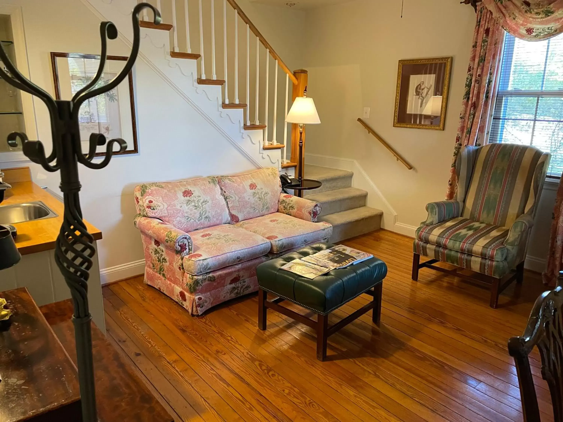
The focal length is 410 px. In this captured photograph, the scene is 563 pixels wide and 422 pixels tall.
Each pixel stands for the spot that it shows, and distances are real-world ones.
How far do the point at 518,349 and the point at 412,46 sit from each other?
402 centimetres

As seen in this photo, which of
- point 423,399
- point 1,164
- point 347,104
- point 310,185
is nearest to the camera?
point 423,399

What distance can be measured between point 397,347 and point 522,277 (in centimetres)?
168

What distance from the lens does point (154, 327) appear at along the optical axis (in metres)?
2.75

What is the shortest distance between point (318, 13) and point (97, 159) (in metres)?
3.56

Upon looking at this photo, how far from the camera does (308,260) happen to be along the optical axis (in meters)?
2.67

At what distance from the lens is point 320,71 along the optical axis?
17.6ft

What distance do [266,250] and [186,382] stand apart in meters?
1.17

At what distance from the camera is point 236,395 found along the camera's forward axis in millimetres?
2145

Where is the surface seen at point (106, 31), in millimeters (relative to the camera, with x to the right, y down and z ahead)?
(-235, -241, 549)

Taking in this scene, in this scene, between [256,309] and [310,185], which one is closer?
[256,309]

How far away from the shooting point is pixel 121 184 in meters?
3.29

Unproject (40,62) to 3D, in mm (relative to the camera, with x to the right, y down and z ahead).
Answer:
(-1635, -1004, 2770)

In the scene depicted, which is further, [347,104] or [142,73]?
[347,104]

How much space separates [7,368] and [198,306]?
197 centimetres

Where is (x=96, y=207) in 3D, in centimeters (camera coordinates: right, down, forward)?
(-145, -3, 319)

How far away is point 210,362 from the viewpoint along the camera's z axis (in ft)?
7.88

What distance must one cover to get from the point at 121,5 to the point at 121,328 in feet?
7.61

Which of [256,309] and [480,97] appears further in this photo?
[480,97]

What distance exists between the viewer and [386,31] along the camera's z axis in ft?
14.7

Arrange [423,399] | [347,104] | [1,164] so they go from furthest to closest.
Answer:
[347,104]
[1,164]
[423,399]

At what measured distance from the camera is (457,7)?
3881 mm

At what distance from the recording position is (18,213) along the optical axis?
234 centimetres
